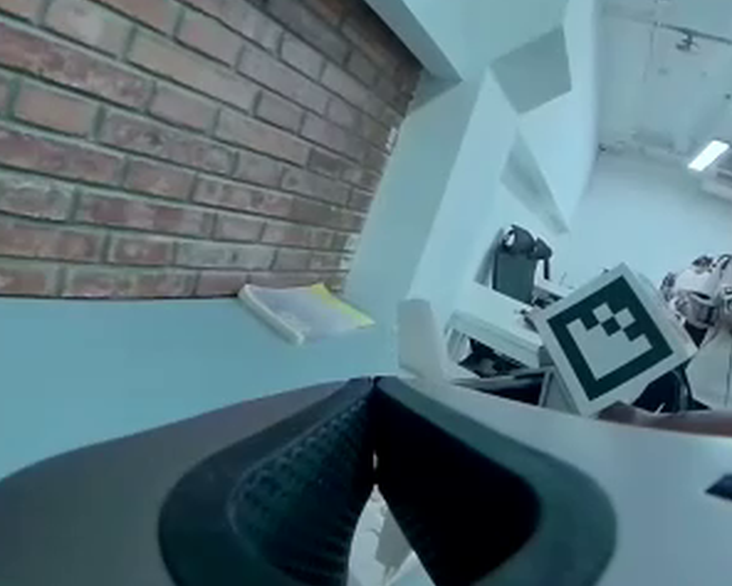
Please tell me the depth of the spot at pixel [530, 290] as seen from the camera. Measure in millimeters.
2650 millimeters
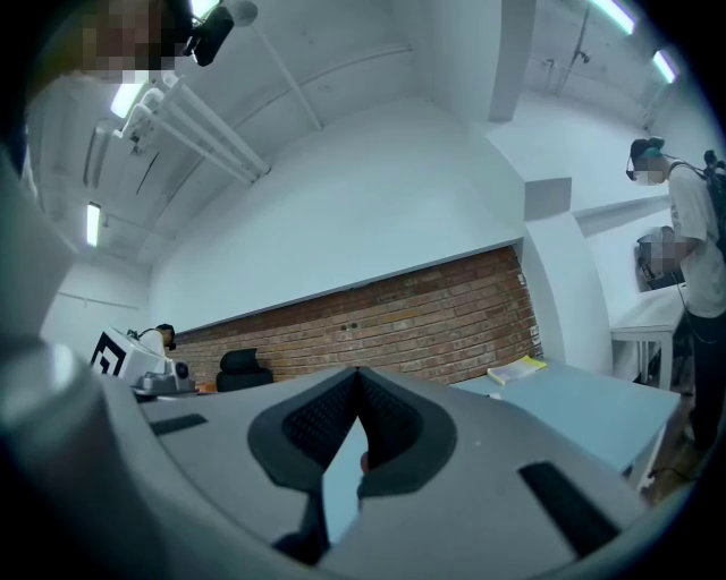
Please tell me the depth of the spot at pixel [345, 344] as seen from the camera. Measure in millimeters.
1031 millimeters
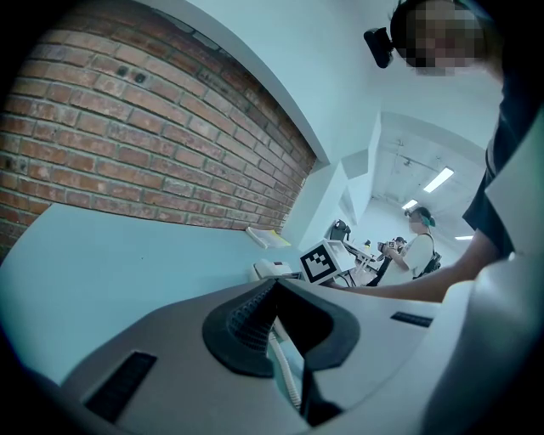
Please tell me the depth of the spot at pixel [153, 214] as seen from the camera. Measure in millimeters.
380 millimeters
